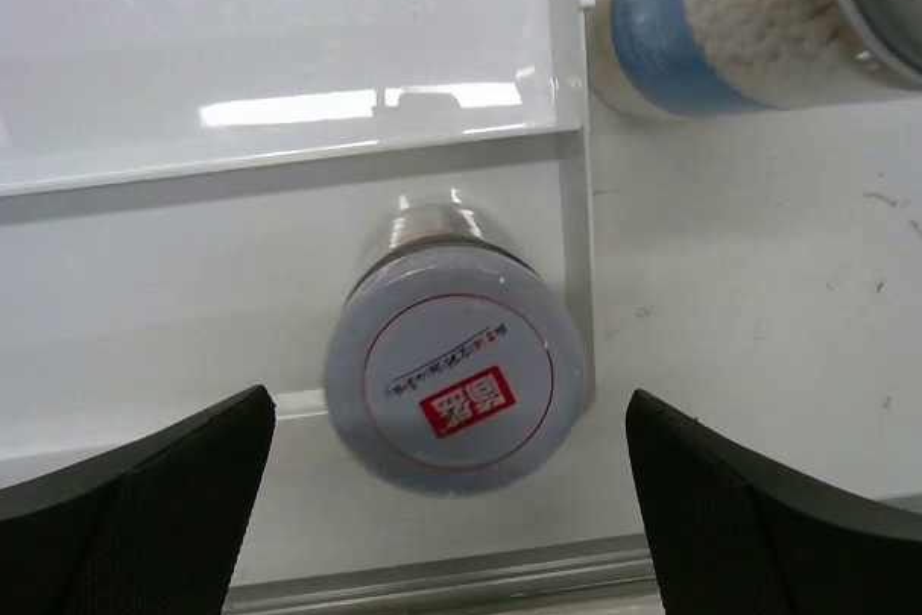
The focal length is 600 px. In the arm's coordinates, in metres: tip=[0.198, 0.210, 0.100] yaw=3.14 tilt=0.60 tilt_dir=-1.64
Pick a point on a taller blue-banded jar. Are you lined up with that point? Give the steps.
Taller blue-banded jar: pixel (688, 40)
Spot straight below the gripper: (449, 404)
Offset right in the image ~ 0.053 m
Offset up in the image ~ 0.085 m
Image right, in the arm's axes = (cos(yaw), sin(yaw)) = (cos(3.14), sin(3.14)) = (-1.000, 0.002)
Image up, in the arm's axes = (-sin(yaw), cos(yaw)) = (-0.002, -1.000)
Move = offset right * image right + offset up * image up = 0.053 * (-1.000, 0.002) + 0.085 * (-0.002, -1.000) = (-0.053, -0.085) m
Goal = tip + move = (0.198, 0.210) + (-0.053, -0.085) = (0.145, 0.125) m
Distance to move = sqrt((-0.053)**2 + (-0.085)**2) = 0.100 m
Lined up (within 0.02 m)? 0.100 >= 0.02, so no
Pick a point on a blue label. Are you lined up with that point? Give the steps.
Blue label: pixel (661, 56)
Spot straight below the gripper: (449, 404)
Offset right in the image ~ 0.054 m
Offset up in the image ~ 0.084 m
Image right, in the arm's axes = (cos(yaw), sin(yaw)) = (cos(3.14), sin(3.14)) = (-1.000, 0.002)
Image up, in the arm's axes = (-sin(yaw), cos(yaw)) = (-0.002, -1.000)
Move = offset right * image right + offset up * image up = 0.054 * (-1.000, 0.002) + 0.084 * (-0.002, -1.000) = (-0.054, -0.084) m
Goal = tip + move = (0.198, 0.210) + (-0.054, -0.084) = (0.144, 0.126) m
Distance to move = sqrt((-0.054)**2 + (-0.084)**2) = 0.100 m
Lined up (within 0.02 m)? 0.100 >= 0.02, so no
